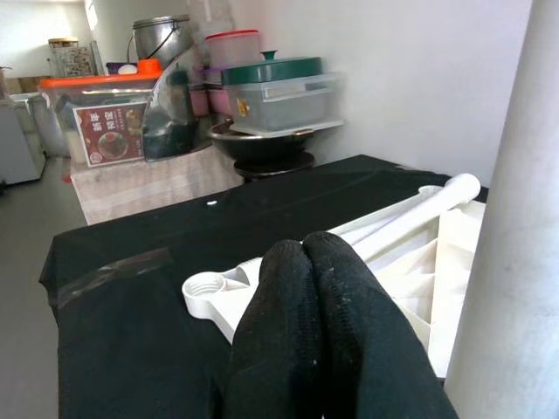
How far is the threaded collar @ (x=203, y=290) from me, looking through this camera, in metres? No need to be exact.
The threaded collar @ (x=203, y=290) sits about 0.44 metres away.
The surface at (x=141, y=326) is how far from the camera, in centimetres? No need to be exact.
The surface at (x=141, y=326) sits about 45 centimetres away.
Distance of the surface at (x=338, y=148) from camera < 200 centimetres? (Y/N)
Y
